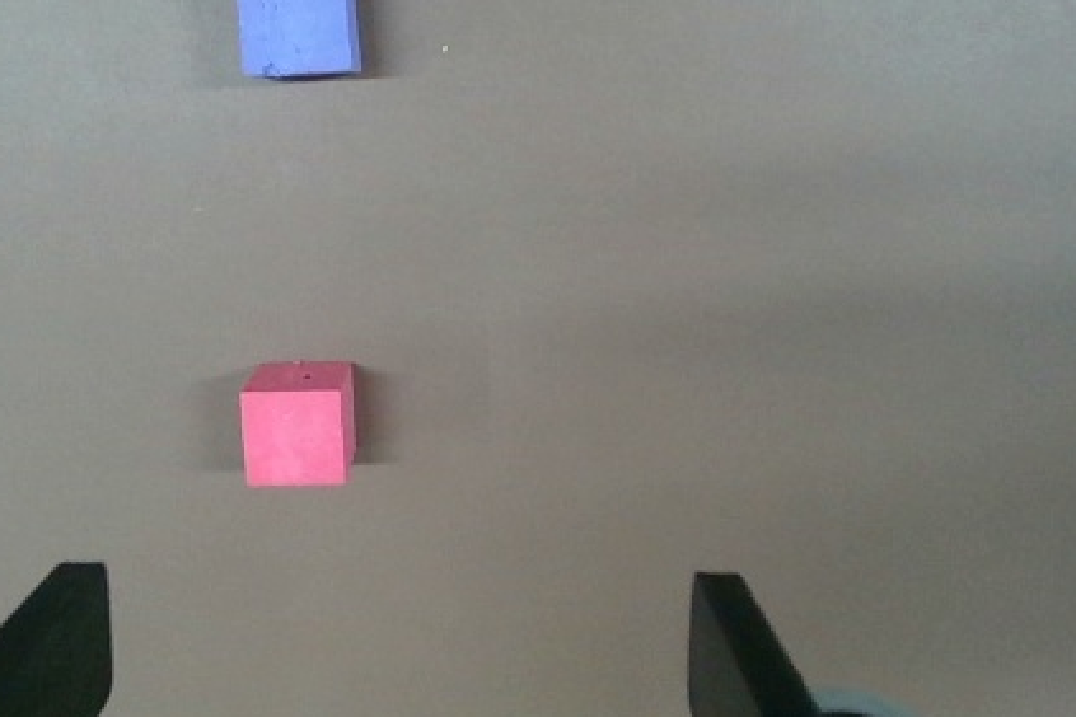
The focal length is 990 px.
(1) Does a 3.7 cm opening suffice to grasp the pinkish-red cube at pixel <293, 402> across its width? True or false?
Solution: false
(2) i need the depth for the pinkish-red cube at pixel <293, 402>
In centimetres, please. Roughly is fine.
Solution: 58 cm
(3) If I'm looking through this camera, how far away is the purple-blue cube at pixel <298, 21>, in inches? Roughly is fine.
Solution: 22 in
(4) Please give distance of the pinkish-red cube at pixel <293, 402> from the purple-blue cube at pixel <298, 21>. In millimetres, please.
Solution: 220 mm
